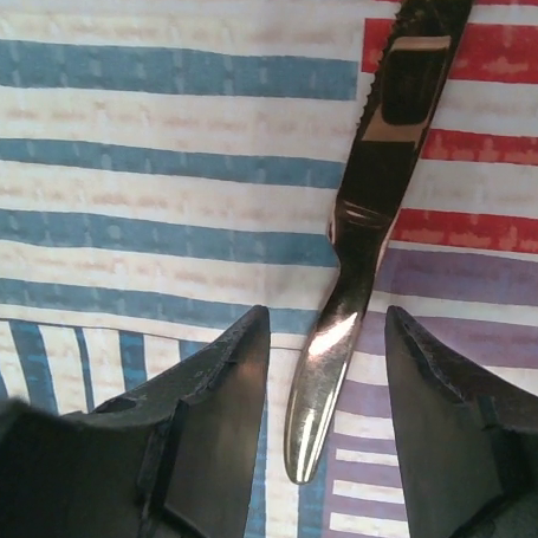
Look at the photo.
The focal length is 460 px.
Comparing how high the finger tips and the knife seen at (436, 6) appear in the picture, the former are lower.
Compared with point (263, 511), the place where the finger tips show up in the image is higher.
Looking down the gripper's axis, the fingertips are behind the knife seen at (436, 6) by 4 centimetres.
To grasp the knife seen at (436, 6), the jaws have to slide right.
